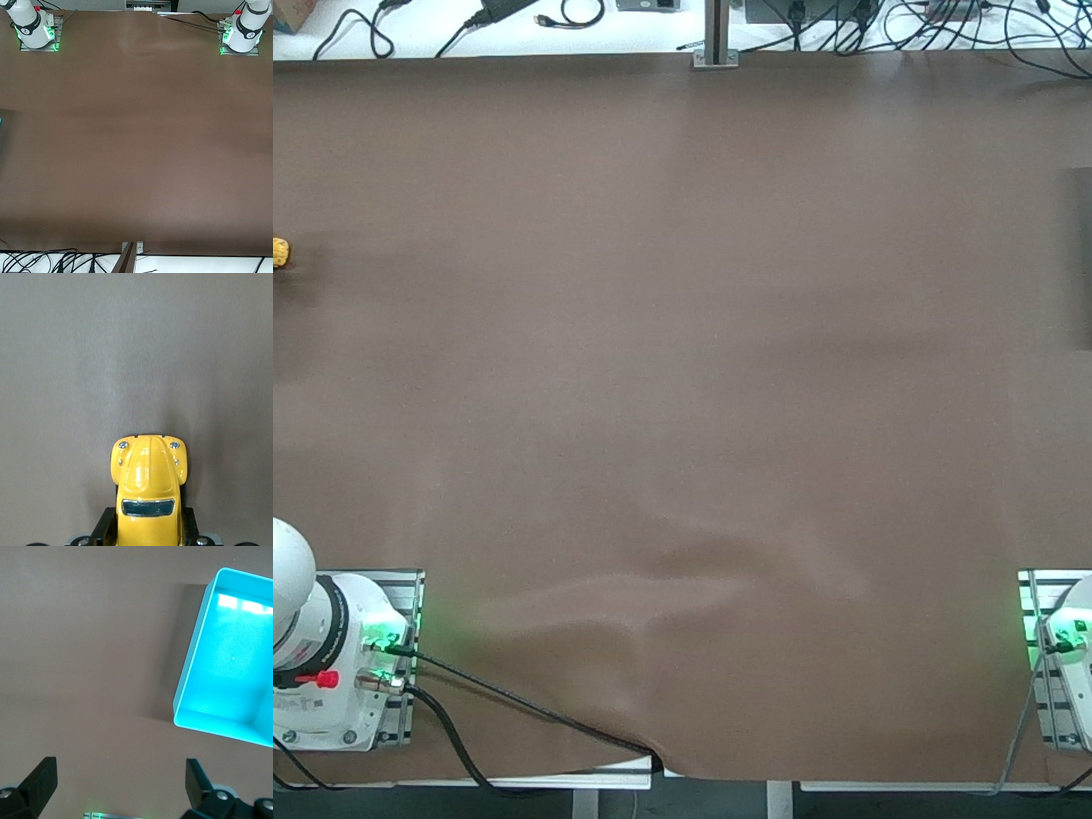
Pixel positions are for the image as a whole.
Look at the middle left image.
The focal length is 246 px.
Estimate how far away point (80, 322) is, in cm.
16.1
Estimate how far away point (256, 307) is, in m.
0.156
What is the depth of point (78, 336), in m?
0.162
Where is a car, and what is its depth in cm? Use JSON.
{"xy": [149, 506], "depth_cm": 13.7}
